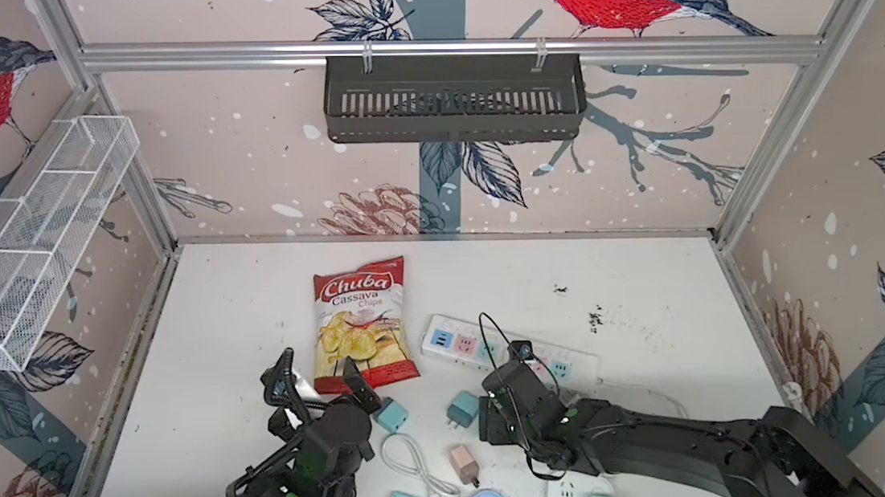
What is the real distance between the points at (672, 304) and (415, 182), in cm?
55.0
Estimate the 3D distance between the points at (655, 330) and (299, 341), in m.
0.657
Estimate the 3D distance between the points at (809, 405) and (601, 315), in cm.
37.6
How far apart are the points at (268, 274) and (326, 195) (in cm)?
20.1
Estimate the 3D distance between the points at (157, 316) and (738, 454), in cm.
99.9
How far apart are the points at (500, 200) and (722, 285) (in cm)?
46.8
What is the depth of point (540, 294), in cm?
113.4
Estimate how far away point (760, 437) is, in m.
0.509
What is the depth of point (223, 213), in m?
1.229
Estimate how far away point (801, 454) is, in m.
0.483
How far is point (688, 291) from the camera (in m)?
1.154
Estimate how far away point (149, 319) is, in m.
1.170
